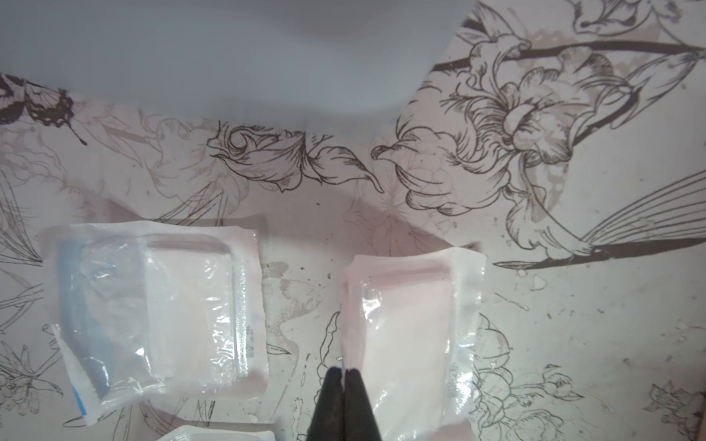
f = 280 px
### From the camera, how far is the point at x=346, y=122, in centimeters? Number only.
14.0

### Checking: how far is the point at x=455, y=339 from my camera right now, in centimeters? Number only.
14.9

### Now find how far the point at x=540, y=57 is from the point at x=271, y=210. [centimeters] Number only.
14.6

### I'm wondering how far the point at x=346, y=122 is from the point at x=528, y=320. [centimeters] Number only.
13.5

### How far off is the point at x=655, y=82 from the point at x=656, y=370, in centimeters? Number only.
13.3

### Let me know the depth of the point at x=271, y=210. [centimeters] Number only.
14.9

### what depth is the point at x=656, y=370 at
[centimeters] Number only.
14.9

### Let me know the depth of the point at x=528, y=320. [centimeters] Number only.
14.9

